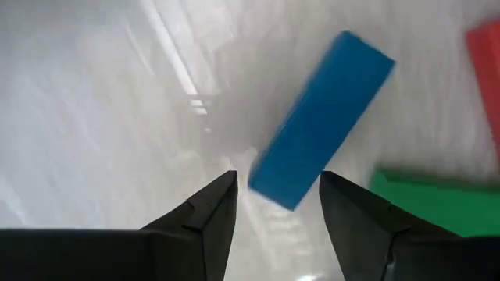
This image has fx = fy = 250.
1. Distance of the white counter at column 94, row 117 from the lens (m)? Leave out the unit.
0.14
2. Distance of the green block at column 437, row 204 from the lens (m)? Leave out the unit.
0.14
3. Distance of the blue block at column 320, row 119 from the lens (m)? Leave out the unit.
0.12
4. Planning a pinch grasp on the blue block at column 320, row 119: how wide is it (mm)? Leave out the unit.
30
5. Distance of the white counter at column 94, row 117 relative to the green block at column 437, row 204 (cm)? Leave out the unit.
20
